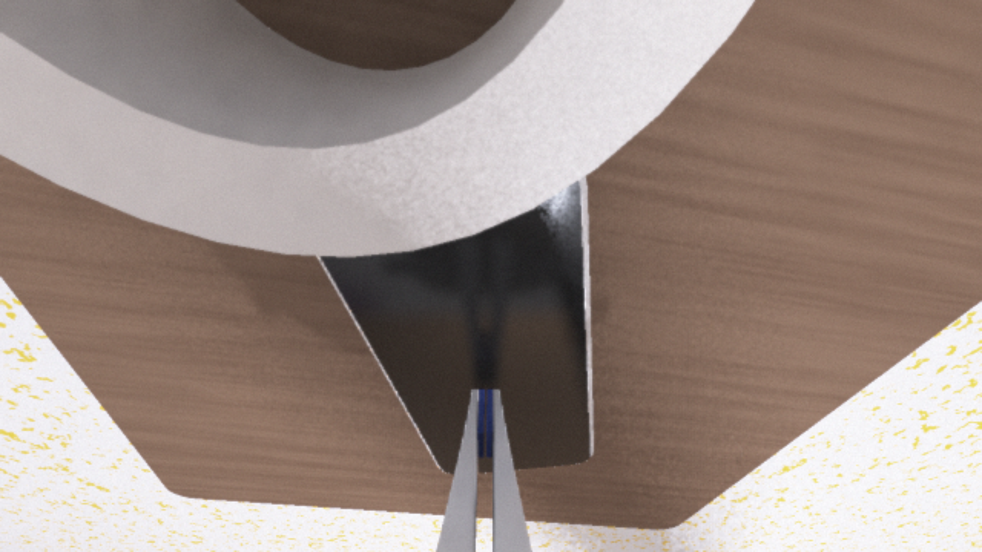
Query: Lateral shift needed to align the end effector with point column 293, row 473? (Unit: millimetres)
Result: Left 105 mm.
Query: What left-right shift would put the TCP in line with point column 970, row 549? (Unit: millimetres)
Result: Right 372 mm.
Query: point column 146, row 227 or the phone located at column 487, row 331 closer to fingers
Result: The phone located at column 487, row 331.
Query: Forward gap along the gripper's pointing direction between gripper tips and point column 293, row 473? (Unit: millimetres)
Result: 16 mm.
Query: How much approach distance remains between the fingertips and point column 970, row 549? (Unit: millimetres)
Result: 21 mm.
